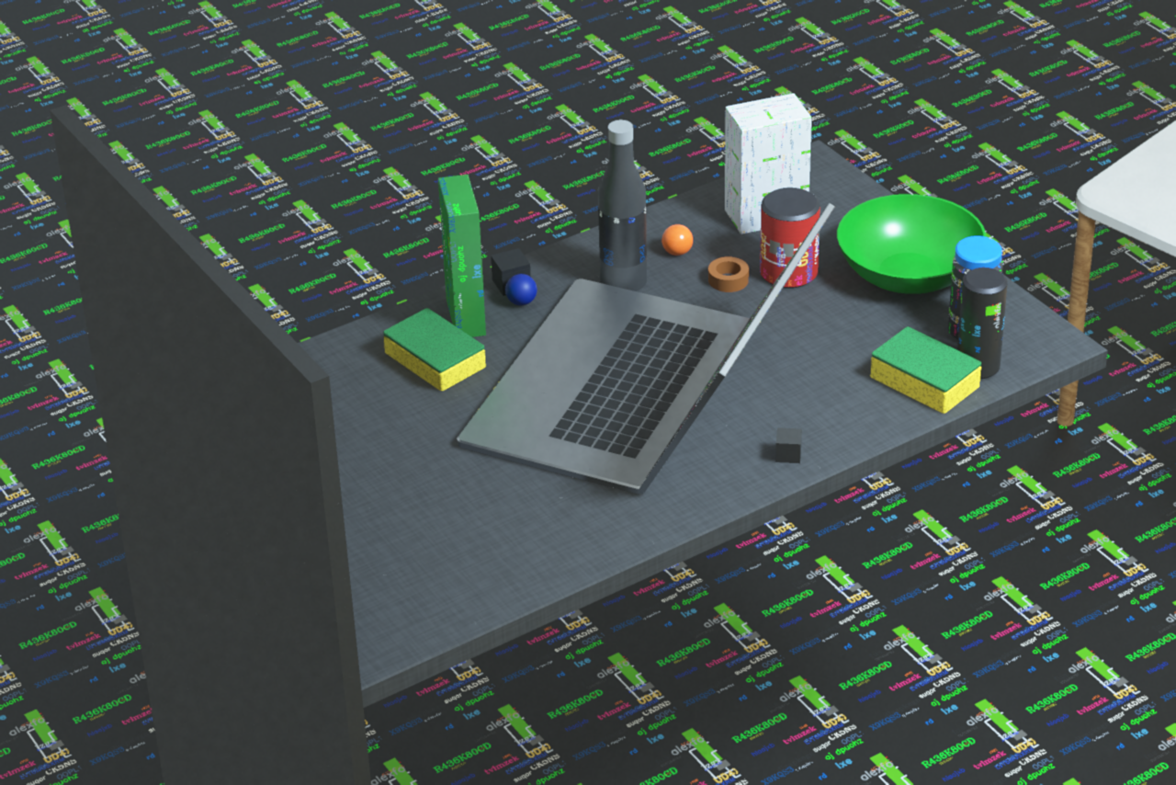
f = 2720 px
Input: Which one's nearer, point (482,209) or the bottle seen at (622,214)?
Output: bottle seen at (622,214)
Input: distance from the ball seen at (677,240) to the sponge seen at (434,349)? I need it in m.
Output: 0.38
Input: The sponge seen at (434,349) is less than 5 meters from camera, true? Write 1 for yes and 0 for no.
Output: 1
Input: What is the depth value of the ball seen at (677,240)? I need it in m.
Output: 3.50
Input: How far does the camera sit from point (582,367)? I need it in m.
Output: 3.32
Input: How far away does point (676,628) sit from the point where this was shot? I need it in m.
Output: 4.25
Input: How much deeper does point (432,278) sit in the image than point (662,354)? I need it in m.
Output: 1.67
